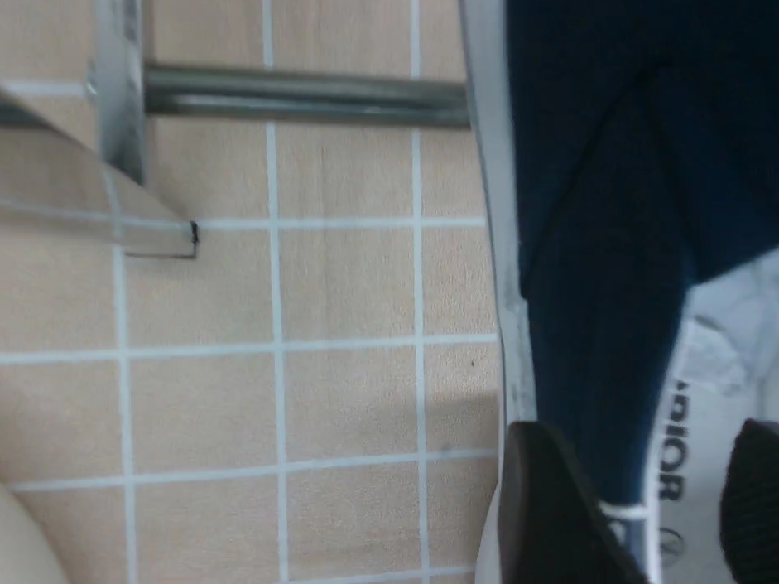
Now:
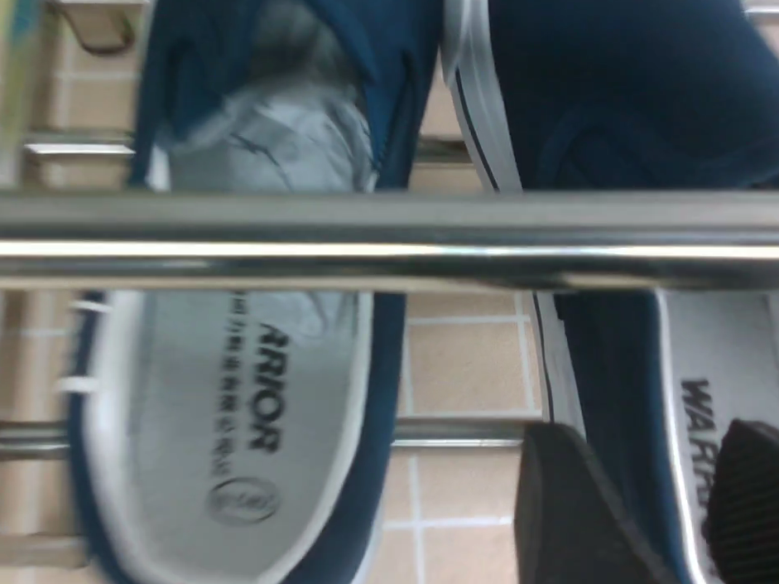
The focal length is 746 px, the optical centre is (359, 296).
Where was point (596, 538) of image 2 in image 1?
on the gripper
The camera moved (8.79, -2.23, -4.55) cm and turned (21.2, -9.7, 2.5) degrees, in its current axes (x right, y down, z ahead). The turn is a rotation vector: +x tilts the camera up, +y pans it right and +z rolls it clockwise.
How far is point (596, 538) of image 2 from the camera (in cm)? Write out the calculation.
In image 1: it moves with the camera, so can't triangulate
Depth ≈ 8.8 cm
